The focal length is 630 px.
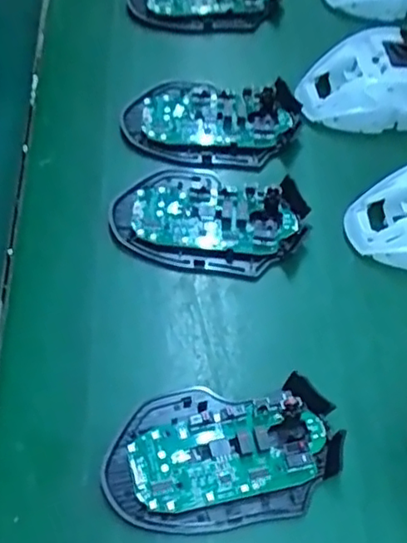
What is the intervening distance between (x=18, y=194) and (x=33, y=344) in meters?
0.11

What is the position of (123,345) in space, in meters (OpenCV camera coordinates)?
(-0.044, 0.041, 0.345)

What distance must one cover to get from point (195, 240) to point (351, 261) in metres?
0.10

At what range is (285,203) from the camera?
400 millimetres

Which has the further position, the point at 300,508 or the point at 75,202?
the point at 75,202

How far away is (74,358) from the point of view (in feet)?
1.12

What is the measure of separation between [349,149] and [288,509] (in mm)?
258

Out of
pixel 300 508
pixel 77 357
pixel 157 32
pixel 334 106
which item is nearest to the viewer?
pixel 300 508

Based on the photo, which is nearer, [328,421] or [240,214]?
[328,421]

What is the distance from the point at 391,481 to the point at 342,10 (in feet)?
1.23

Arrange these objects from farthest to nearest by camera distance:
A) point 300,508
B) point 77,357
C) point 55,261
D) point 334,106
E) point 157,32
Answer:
1. point 157,32
2. point 334,106
3. point 55,261
4. point 77,357
5. point 300,508

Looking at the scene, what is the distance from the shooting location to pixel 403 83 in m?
0.43

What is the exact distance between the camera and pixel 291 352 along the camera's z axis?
1.123ft

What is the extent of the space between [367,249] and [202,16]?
0.755 feet

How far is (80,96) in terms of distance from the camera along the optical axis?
474 mm

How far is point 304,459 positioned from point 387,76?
0.876 feet

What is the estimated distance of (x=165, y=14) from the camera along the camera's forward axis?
1.653 feet

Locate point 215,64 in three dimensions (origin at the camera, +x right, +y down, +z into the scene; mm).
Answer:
(10, -151, 499)

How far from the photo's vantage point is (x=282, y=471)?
29.5cm

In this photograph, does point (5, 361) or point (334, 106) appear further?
point (334, 106)

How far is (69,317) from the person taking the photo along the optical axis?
360 millimetres

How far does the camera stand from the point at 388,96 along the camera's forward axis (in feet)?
1.42

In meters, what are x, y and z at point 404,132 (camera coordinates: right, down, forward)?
(0.138, -0.094, 0.450)
